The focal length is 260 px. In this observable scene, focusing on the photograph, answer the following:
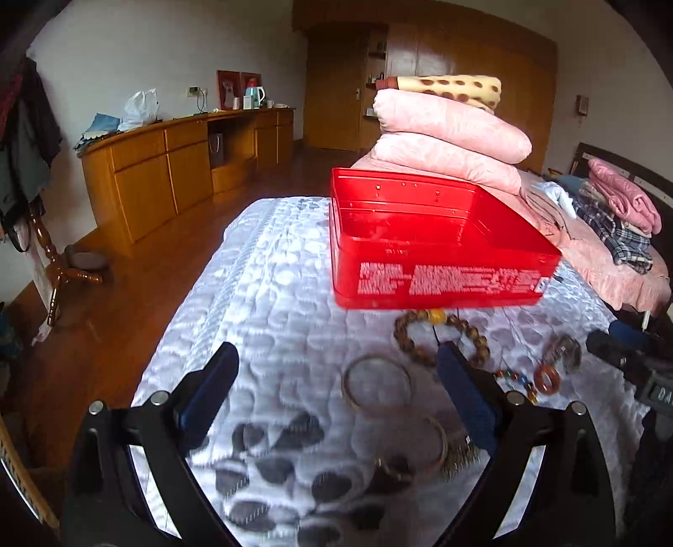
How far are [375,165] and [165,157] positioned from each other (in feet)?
3.923

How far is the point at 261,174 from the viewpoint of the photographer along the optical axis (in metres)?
2.224

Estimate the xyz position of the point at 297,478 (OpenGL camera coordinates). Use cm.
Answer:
(-2.3, -11.0, -10.8)

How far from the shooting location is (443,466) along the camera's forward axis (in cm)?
11.4

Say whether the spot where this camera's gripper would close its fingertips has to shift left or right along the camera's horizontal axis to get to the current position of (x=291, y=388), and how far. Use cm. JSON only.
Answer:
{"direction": "left", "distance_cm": 3.1}

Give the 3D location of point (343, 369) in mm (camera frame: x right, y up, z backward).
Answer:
(3, -64, -172)

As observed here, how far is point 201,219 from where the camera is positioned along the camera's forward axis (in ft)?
4.876

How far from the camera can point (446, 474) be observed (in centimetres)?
10.9

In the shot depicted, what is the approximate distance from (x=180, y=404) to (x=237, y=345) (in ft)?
0.397

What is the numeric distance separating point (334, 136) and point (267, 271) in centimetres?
393.6

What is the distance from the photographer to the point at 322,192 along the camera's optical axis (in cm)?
196.6

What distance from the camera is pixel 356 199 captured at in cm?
38.9

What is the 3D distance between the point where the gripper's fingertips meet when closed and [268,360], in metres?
0.070

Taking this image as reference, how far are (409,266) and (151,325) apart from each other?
3.264 feet

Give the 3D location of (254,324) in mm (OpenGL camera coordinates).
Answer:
(-68, -38, -199)

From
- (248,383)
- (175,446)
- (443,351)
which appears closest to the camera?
(175,446)

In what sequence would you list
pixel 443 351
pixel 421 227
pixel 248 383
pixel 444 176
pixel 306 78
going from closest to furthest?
pixel 443 351
pixel 248 383
pixel 421 227
pixel 444 176
pixel 306 78

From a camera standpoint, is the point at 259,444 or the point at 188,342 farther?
the point at 188,342

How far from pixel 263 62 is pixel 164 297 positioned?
2882mm

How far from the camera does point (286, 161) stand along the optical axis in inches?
103.79

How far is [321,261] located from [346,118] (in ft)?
12.661

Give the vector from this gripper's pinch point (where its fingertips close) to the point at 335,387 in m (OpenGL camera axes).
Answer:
(-0.002, -0.038, -0.029)

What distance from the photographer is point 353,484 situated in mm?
107

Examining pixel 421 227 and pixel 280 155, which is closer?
pixel 421 227

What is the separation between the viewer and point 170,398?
63 millimetres

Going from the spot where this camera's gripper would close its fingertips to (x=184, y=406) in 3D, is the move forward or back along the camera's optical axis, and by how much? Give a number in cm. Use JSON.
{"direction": "back", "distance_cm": 6.9}
